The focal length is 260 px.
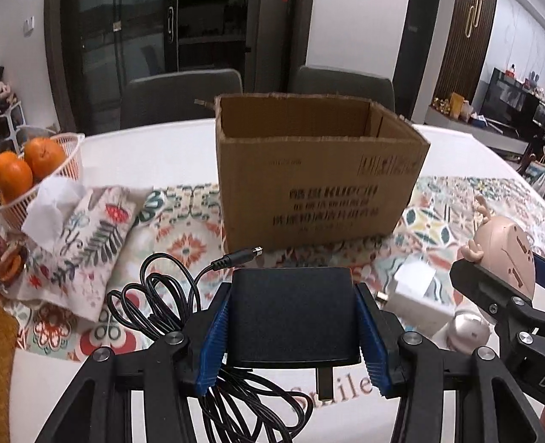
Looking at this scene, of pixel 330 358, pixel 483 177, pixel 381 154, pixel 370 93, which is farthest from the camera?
pixel 370 93

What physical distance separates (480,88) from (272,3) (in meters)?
2.651

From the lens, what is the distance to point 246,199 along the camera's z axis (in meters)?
0.249

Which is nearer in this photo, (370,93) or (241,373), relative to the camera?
(241,373)

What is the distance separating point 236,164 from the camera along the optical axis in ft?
0.721

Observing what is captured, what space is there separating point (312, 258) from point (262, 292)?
21.5 centimetres

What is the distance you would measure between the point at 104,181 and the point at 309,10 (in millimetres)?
1295

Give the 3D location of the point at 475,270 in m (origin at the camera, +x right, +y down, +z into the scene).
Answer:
(0.103, 0.025, 0.102)

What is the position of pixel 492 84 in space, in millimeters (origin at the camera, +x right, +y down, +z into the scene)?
(2580, -1661, 1958)

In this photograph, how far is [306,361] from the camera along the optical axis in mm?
90

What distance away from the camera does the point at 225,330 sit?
0.098 meters

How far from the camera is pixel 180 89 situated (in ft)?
2.069

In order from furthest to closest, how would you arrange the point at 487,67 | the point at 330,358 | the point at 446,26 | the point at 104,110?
the point at 487,67 > the point at 446,26 > the point at 104,110 > the point at 330,358

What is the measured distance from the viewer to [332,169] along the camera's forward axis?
238 millimetres

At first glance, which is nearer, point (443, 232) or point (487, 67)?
point (443, 232)

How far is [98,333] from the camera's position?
223 mm

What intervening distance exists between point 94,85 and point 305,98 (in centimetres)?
159.7

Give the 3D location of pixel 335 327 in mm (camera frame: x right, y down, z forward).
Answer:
(25, 42, 97)

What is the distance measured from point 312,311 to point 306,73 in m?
0.847

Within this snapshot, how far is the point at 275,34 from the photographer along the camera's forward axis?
1290mm

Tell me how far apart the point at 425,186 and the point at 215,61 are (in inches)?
122.44

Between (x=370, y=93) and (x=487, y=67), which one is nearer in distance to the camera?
(x=370, y=93)

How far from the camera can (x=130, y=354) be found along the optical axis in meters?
0.072
